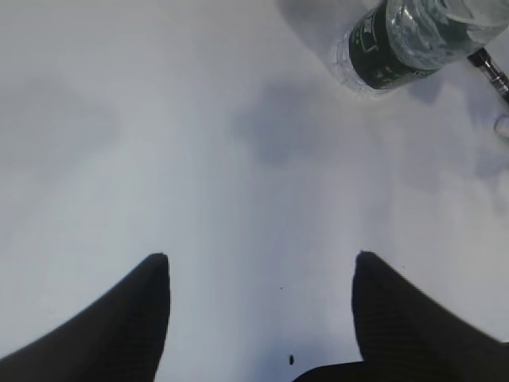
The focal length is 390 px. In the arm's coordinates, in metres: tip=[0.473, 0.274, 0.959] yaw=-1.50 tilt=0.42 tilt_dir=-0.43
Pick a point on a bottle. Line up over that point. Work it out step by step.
Bottle: pixel (406, 39)
Spot straight below the gripper: (210, 221)
Gap right in the image: about 0.104 m
Gap up in the image: about 0.112 m
Image right, in the arm's axes = (cos(yaw), sin(yaw)) = (cos(-1.50), sin(-1.50)) = (0.071, -0.997)
Image up, in the arm's axes = (-sin(yaw), cos(yaw)) = (0.997, 0.071)
Move = gap right * image right + gap up * image up = 0.104 * (0.071, -0.997) + 0.112 * (0.997, 0.071) = (0.119, -0.096) m
Goal = tip + move = (0.473, 0.274) + (0.119, -0.096) = (0.592, 0.178) m
Length of the move = sqrt(0.119^2 + (-0.096)^2) = 0.153 m
Lined up to begin with (within 0.02 m)? 0.153 >= 0.02, so no
